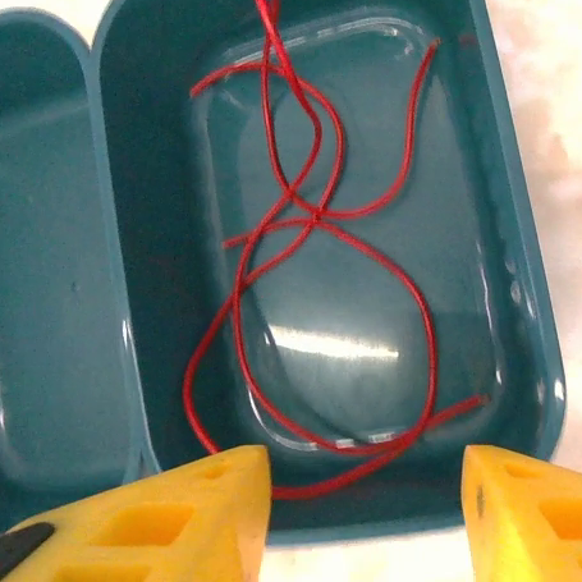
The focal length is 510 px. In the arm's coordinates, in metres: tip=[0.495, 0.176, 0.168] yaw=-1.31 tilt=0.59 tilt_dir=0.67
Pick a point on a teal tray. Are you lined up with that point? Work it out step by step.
Teal tray: pixel (35, 95)
Spot straight below the gripper: (445, 381)
Gap right in the image ≈ -0.227 m
Gap up in the image ≈ 0.159 m
Image right, in the arm's axes = (cos(yaw), sin(yaw)) = (cos(-1.31), sin(-1.31)) = (0.258, -0.966)
Image up, in the arm's axes = (-sin(yaw), cos(yaw)) = (0.966, 0.258)
Move = gap right * image right + gap up * image up = -0.227 * (0.258, -0.966) + 0.159 * (0.966, 0.258) = (0.095, 0.260) m
New position = tip + move = (0.495, 0.176) + (0.095, 0.260) = (0.590, 0.436) m
Length of the move = sqrt(0.095^2 + 0.260^2) = 0.277 m
Lined up (within 0.02 m)? 0.277 >= 0.02, so no
